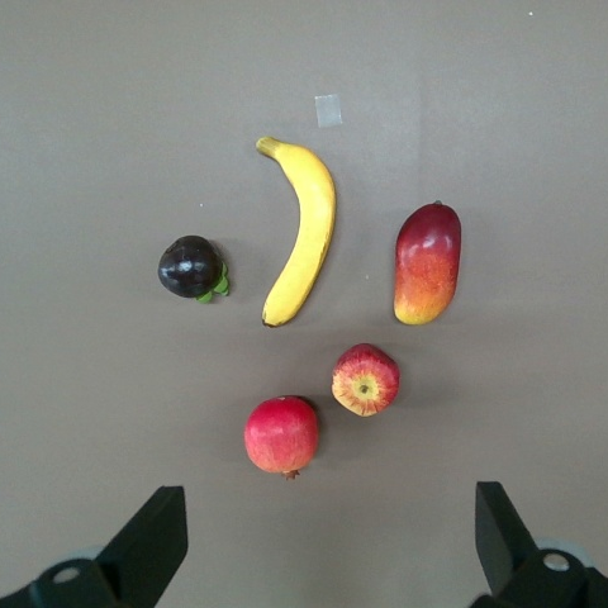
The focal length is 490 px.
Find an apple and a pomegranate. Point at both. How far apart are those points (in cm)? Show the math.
Apple: pixel (365, 373), depth ≈ 48.0 cm
Pomegranate: pixel (280, 433), depth ≈ 49.1 cm
Difference across the image ≈ 10.5 cm
Depth difference = 49.1 - 48.0 = 1.1 cm
Straight-line distance = sqrt(difference across the image^2 + depth difference^2) = sqrt(10.5^2 + 1.1^2) = 10.6 cm
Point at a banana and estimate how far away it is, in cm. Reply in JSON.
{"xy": [305, 171], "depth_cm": 47.8}
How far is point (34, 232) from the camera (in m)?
0.52
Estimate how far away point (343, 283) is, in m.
0.52
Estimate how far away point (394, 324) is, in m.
0.53
